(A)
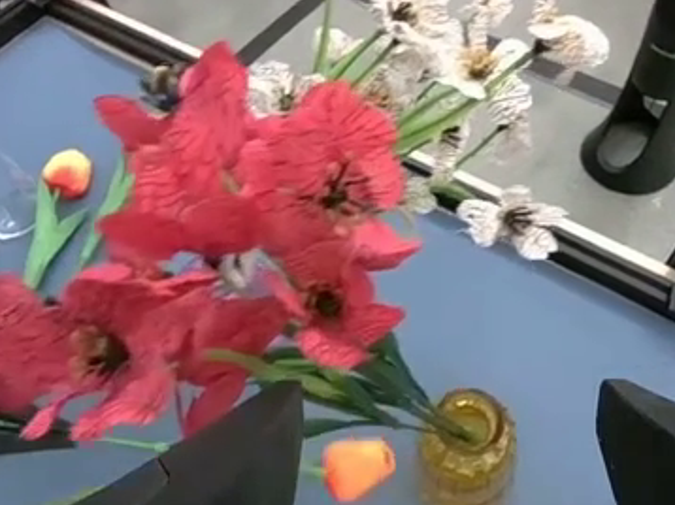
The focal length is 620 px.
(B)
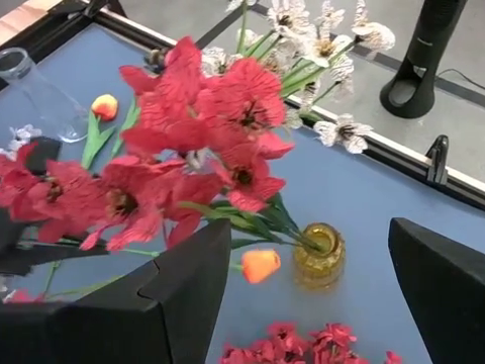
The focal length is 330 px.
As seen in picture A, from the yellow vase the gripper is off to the left.
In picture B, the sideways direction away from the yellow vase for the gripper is left.
